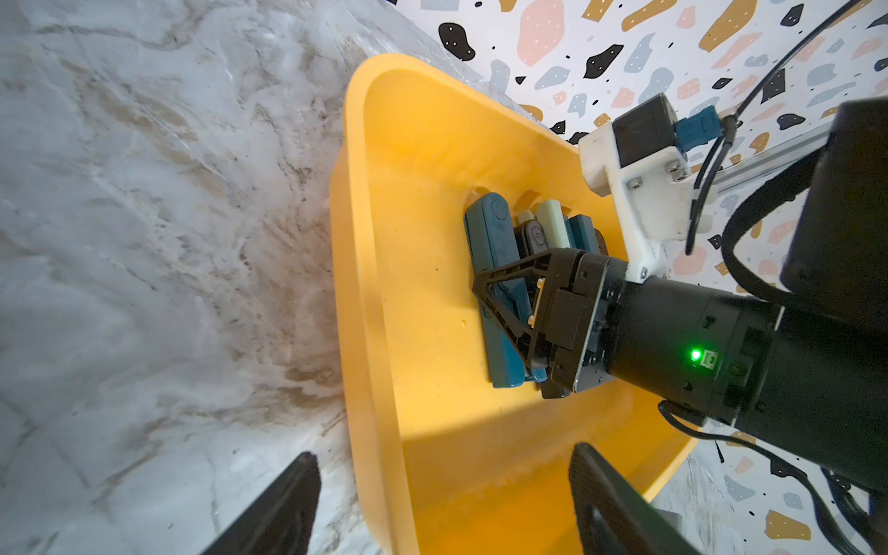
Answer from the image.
- end effector lateral offset to the teal pliers @ x=498, y=237: 0.046 m right
- forward gap from the fingertips along the approach axis to the teal pliers @ x=498, y=237: 0.170 m
